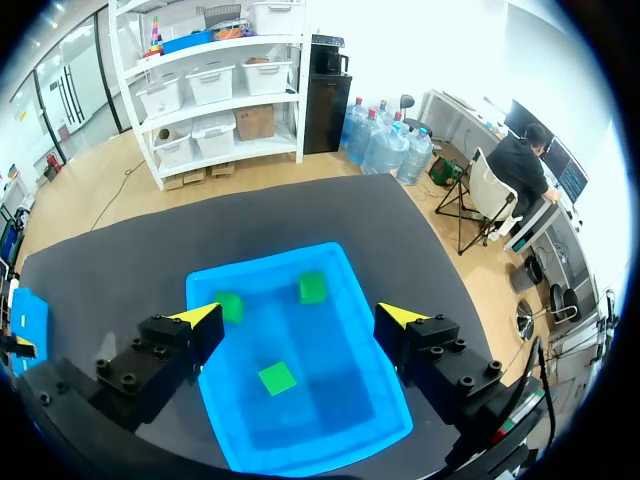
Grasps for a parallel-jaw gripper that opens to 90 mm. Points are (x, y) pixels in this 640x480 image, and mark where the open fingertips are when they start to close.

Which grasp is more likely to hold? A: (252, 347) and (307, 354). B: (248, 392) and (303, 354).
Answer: B

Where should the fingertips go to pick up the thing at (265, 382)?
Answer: [[257, 387], [298, 367]]

